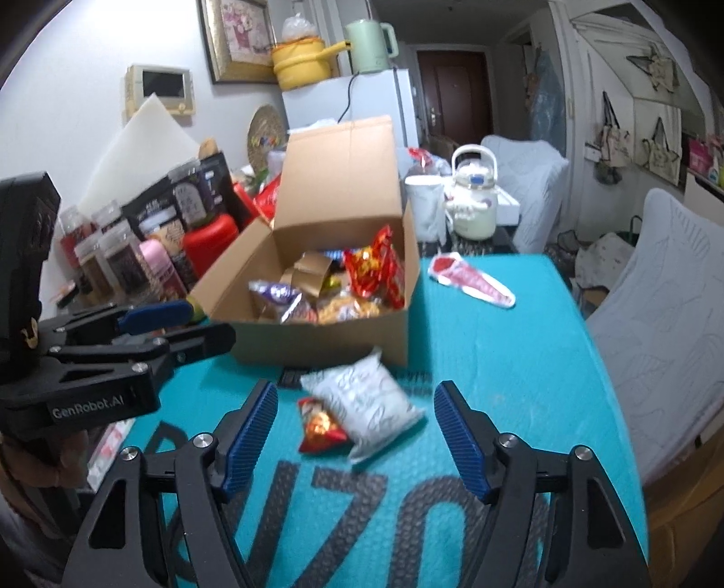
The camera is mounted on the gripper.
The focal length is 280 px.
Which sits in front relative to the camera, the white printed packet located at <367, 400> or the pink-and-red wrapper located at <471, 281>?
The white printed packet
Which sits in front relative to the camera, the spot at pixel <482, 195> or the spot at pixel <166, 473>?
The spot at pixel <166, 473>
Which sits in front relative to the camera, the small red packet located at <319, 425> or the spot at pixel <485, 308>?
The small red packet located at <319, 425>
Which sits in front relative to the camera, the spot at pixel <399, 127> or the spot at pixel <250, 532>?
The spot at pixel <250, 532>
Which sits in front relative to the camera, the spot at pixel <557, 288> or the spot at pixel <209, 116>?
The spot at pixel <557, 288>
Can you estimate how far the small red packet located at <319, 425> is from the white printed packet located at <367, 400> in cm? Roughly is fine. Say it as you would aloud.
Five centimetres
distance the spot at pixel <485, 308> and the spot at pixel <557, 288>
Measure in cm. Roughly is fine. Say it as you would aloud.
Thirteen centimetres
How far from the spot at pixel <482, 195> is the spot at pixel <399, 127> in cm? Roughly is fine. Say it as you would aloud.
Sixty-four centimetres
